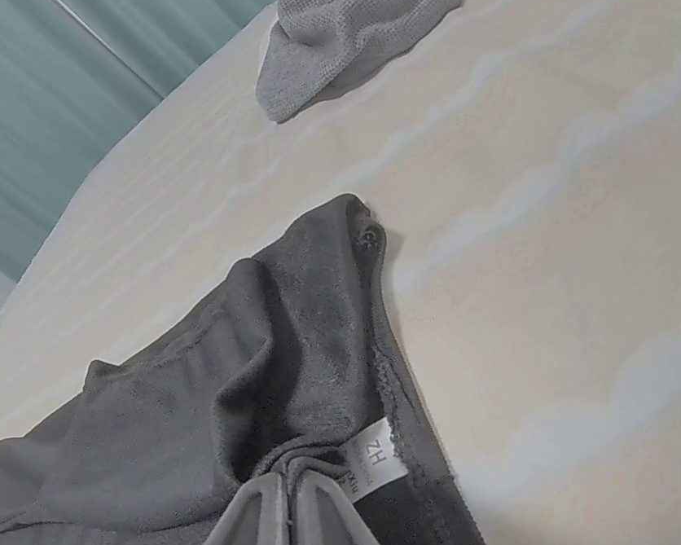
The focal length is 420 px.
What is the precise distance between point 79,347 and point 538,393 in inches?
13.52

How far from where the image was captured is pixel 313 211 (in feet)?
0.558

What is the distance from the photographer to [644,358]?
0.089 meters

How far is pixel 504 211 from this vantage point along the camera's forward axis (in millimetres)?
141

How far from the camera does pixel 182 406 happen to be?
15.8cm

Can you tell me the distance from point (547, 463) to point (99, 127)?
6.306 ft

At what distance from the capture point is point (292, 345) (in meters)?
0.144

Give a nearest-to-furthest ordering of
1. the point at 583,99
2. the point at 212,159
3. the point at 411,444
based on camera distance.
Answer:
the point at 411,444 → the point at 583,99 → the point at 212,159

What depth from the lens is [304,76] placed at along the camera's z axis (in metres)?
0.289

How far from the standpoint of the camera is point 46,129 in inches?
59.78

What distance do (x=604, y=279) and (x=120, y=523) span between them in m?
0.189

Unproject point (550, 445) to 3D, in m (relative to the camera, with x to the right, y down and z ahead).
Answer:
(0.050, 0.040, 0.092)

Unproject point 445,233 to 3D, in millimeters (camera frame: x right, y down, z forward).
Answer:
(38, -14, 152)

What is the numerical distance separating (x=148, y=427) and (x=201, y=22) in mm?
1563

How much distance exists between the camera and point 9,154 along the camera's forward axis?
61.83 inches

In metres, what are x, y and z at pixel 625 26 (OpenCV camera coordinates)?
(0.127, -0.104, 0.152)

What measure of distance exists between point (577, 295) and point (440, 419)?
0.165ft

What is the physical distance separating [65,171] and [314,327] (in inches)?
80.61

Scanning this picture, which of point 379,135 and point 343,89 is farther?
point 343,89

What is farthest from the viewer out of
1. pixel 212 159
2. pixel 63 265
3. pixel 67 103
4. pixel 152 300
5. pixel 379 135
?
pixel 67 103

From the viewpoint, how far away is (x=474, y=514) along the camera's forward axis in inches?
3.64

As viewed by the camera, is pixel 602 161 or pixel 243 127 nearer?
pixel 602 161

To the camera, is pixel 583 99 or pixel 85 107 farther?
pixel 85 107
